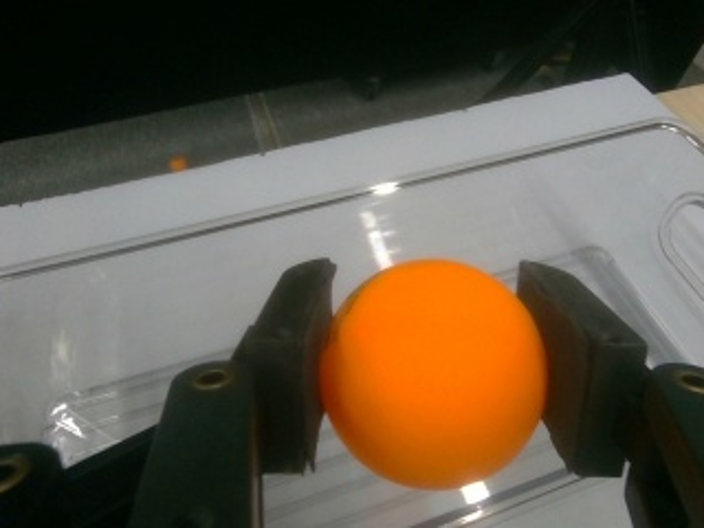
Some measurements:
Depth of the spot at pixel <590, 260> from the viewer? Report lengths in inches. 8.6
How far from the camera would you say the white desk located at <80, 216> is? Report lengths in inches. 9.7
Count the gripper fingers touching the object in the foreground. two
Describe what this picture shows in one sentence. A dark two-fingered gripper holds a smooth orange ball above a clear plastic tray on a white surface.
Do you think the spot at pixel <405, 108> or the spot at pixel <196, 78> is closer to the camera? spot at pixel <196, 78>
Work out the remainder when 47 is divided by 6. 5
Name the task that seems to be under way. gripping a round object
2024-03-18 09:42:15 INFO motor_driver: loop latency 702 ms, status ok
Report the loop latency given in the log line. 702 ms
